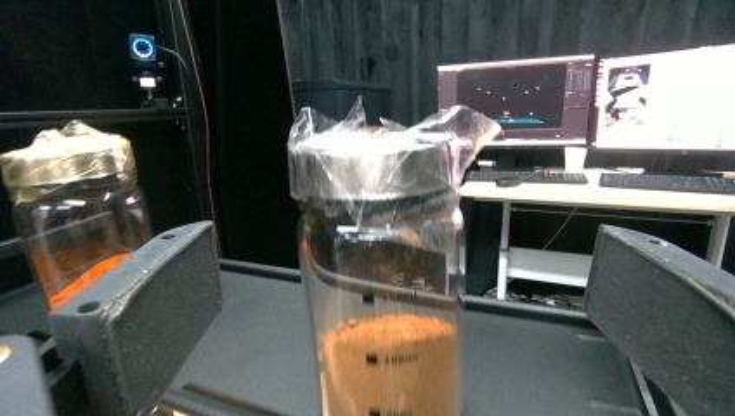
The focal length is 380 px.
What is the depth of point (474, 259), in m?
2.052
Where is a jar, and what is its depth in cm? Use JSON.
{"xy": [80, 212], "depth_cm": 17.6}
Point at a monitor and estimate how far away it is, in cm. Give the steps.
Position in the image: (531, 92)
Endpoints: (439, 101), (591, 101)
Size in pixels = 591 − 439 = 152 px
Real size ≈ 64.5 cm
Distance = focal length × real size ÷ size in pixels = 380 × 64.5 ÷ 152 = 161.2 cm
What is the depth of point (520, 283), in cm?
193.3
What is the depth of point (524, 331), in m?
0.189
